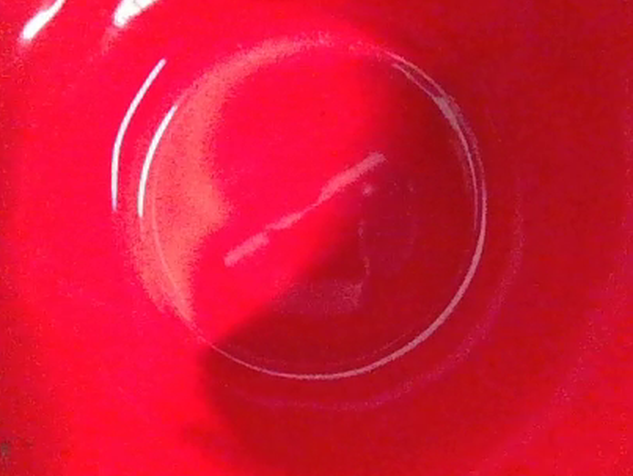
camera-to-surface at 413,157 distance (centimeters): 12.5
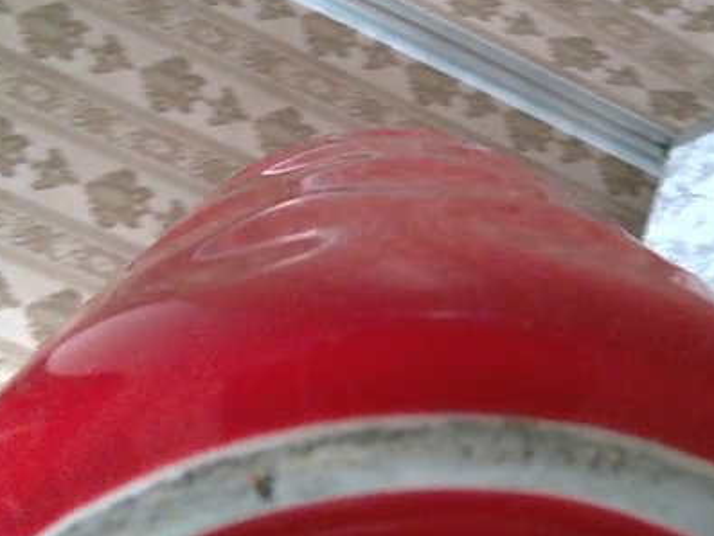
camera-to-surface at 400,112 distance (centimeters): 83.7
